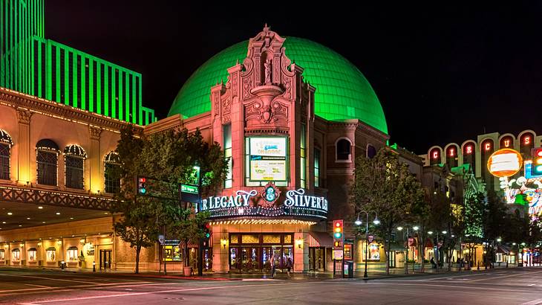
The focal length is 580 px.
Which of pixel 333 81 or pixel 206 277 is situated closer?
pixel 206 277

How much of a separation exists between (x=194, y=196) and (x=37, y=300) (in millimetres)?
20056

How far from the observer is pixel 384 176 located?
56562mm

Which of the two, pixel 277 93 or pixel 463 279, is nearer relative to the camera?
pixel 463 279

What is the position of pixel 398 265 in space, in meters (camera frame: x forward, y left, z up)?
(74.62, -16.50, -14.57)

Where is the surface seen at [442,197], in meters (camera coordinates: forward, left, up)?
(73.56, -21.86, -5.74)

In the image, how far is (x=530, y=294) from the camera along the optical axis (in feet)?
97.0

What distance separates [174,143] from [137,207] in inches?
269

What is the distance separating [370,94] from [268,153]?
82.4ft

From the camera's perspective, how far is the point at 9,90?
55.1 m

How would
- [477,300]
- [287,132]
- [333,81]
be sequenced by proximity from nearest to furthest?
[477,300] < [287,132] < [333,81]

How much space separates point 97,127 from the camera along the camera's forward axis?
64375 millimetres

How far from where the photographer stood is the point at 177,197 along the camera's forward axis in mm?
49000

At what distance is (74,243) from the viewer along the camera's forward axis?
248 ft

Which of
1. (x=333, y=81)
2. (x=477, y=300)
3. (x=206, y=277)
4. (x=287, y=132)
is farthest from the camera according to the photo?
(x=333, y=81)

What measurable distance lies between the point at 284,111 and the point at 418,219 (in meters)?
19.9

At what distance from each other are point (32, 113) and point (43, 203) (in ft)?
30.9

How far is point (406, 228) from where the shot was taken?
71.1 meters

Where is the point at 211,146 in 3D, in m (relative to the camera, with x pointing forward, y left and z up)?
(53.91, 5.52, 0.59)

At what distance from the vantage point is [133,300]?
82.7 feet

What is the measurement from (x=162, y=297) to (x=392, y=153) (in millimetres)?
37009

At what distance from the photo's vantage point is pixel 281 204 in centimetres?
5309

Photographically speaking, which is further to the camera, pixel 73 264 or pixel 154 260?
pixel 73 264
